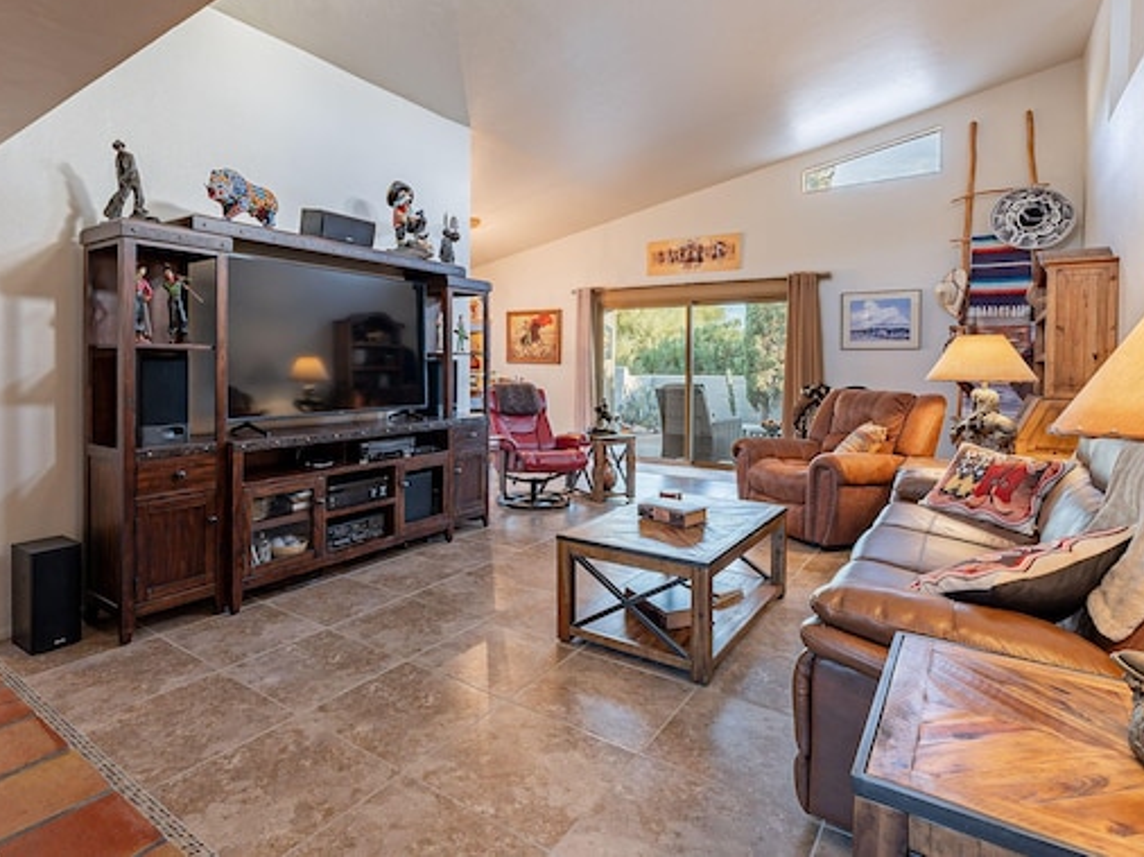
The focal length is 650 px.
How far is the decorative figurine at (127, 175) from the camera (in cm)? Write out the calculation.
Edge pixels: (115, 140), (121, 217)
True size ≈ 34.2 cm
Size in the image = √((121 − 115)² + (217 − 140)²) = 77 px
Distance from the camera = focal length × true size ÷ size in the image = 650 × 34.2 ÷ 77 = 288.7 cm
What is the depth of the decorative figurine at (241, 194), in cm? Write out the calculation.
Edge pixels: (206, 189), (278, 203)
True size ≈ 37.2 cm
Size in the image = √((278 − 206)² + (203 − 189)²) = 73 px
Distance from the camera = focal length × true size ÷ size in the image = 650 × 37.2 ÷ 73 = 331.2 cm
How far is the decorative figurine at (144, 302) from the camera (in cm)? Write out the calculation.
Edge pixels: (144, 265), (142, 341)
True size ≈ 34.0 cm
Size in the image = √((144 − 142)² + (341 − 265)²) = 76 px
Distance from the camera = focal length × true size ÷ size in the image = 650 × 34.0 ÷ 76 = 290.8 cm
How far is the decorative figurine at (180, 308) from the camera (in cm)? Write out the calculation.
Edge pixels: (170, 265), (180, 343)
True size ≈ 36.8 cm
Size in the image = √((180 − 170)² + (343 − 265)²) = 79 px
Distance from the camera = focal length × true size ÷ size in the image = 650 × 36.8 ÷ 79 = 302.8 cm
